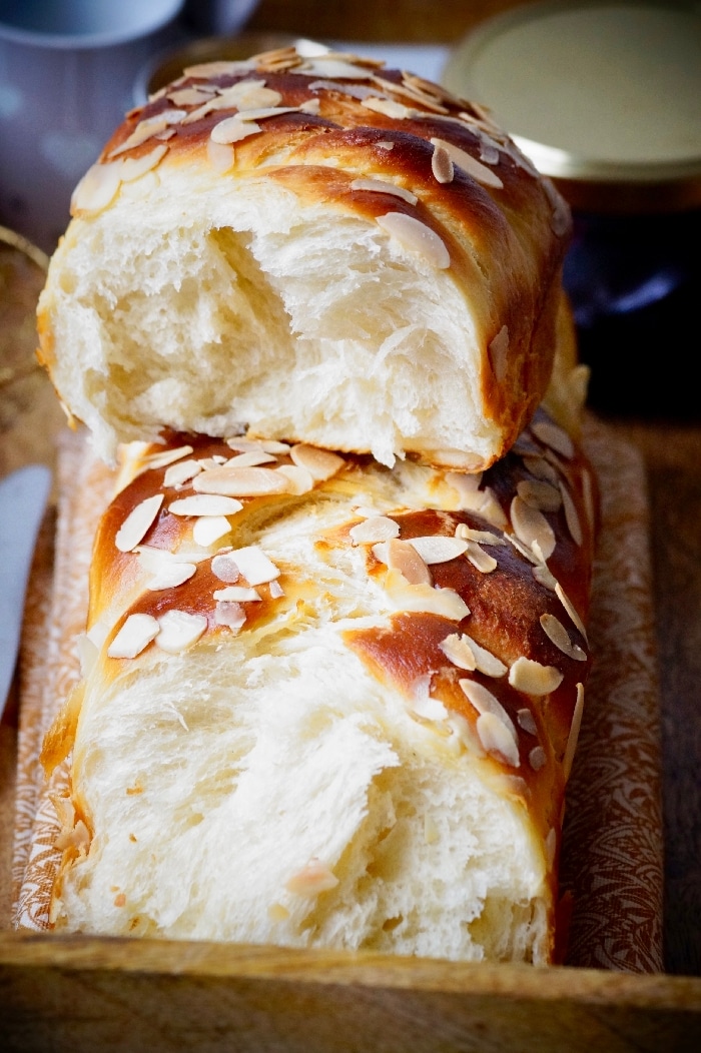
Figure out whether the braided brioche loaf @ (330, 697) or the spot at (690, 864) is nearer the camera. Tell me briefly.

The braided brioche loaf @ (330, 697) is closest.

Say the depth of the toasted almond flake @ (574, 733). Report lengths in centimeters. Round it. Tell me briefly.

Somewhere near 35 cm.

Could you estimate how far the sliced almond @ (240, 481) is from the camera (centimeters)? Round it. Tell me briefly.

Depth: 37 cm.

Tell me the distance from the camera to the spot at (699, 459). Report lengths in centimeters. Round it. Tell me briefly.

That's 51 cm.

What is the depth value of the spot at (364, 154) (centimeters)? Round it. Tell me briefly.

Roughly 36 cm.

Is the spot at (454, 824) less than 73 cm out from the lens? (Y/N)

Y

